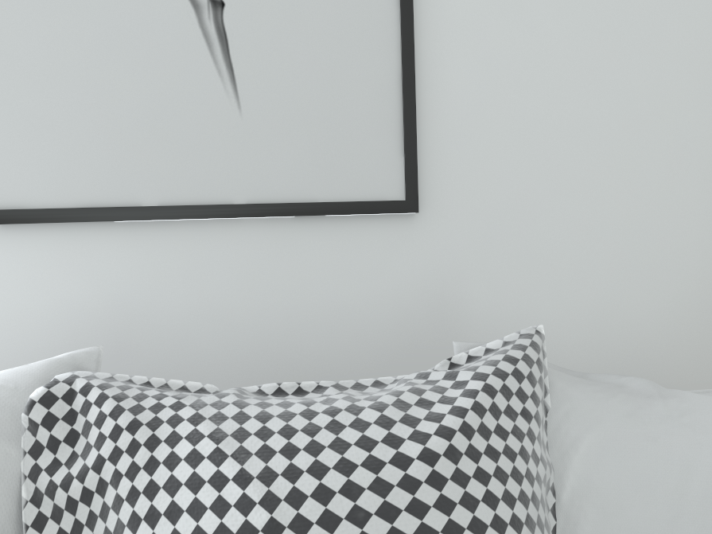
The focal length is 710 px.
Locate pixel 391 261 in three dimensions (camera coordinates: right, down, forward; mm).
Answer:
(56, -9, 1102)

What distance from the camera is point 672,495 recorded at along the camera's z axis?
68 centimetres

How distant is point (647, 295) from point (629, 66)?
1.28ft

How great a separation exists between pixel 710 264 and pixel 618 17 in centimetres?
46

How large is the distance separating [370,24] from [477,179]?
291 millimetres

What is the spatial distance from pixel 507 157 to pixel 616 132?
0.68 feet

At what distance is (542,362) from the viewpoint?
747 millimetres

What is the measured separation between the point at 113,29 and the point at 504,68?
594mm

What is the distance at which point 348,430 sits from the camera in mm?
631

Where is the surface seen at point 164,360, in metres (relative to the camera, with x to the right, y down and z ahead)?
(-0.28, 0.13, 1.02)

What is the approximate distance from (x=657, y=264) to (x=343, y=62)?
64 cm

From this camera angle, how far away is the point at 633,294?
1.22m

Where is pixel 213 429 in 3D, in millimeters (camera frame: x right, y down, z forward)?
(-127, 145, 629)

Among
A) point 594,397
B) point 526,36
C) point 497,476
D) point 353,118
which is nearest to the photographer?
point 497,476

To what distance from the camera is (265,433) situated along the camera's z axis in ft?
2.05

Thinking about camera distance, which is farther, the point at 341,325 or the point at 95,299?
the point at 341,325

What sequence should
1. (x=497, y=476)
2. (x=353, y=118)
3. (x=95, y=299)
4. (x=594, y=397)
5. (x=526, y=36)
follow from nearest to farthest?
1. (x=497, y=476)
2. (x=594, y=397)
3. (x=95, y=299)
4. (x=353, y=118)
5. (x=526, y=36)

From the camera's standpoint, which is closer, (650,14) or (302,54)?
(302,54)

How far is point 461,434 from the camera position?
632 millimetres

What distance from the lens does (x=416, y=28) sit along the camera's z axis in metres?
1.09

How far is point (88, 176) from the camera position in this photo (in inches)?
38.3

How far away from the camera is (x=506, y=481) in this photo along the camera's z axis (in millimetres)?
625
